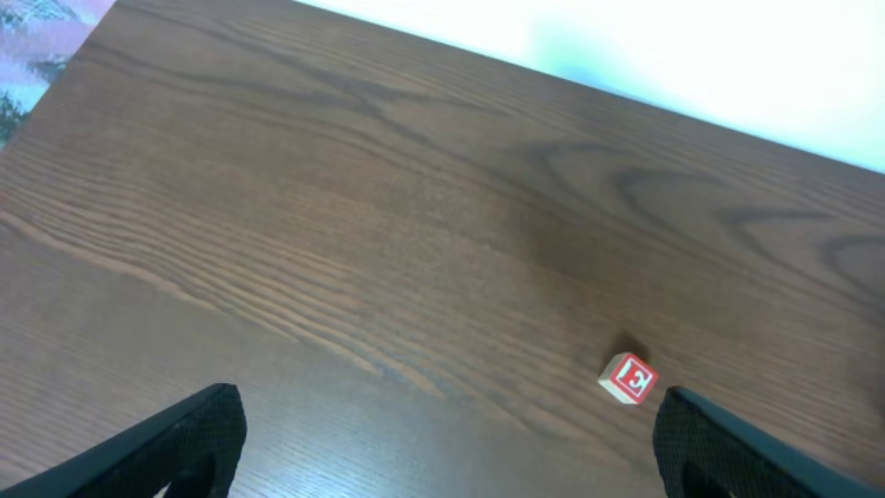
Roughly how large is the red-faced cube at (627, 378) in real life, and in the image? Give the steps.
Real span ~ 3.7 cm
Endpoints: (614, 396), (642, 361)
Apparent span = sqrt((642 - 614)**2 + (396 - 361)**2) = 45 px
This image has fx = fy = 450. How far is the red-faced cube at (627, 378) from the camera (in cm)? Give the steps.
Distance from the camera = focal length * real span / apparent span = 450 * 3.7 / 45 = 37.0 cm
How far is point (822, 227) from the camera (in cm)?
43.4
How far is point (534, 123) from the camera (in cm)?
46.9
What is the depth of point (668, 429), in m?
0.090
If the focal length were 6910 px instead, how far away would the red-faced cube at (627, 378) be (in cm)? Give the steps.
Distance from the camera = focal length * real span / apparent span = 6910 * 3.7 / 45 = 568.2 cm
